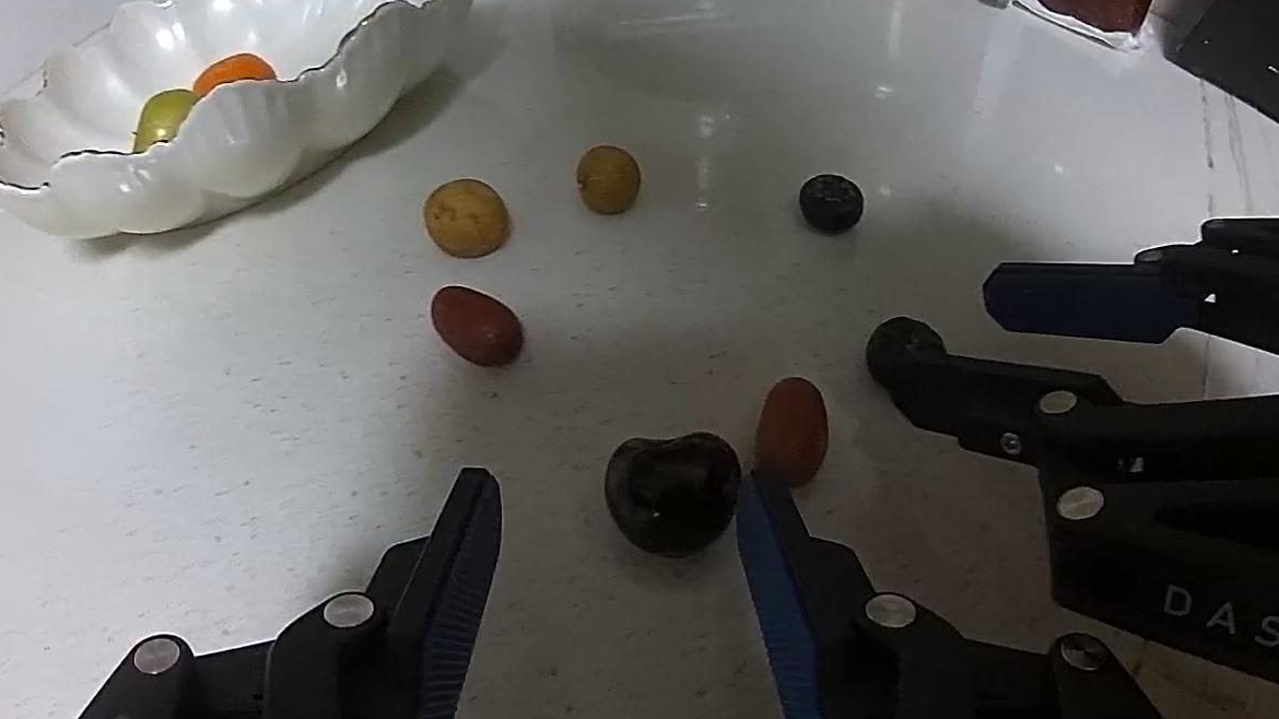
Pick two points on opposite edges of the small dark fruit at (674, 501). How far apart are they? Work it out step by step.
True span ≈ 2.5 cm
Opposite edges: (668, 440), (681, 555)
Apparent span = √((681 - 668)² + (555 - 440)²) = 116 px
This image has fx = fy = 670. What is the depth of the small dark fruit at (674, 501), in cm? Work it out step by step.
Distance from the camera = focal length · true span / apparent span = 670 · 2.5 / 116 = 14.4 cm
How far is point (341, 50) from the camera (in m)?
0.204
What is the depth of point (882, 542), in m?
0.141
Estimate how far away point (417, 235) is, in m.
0.230
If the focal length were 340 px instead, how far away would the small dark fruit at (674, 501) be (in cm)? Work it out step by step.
Distance from the camera = focal length · true span / apparent span = 340 · 2.5 / 116 = 7.3 cm
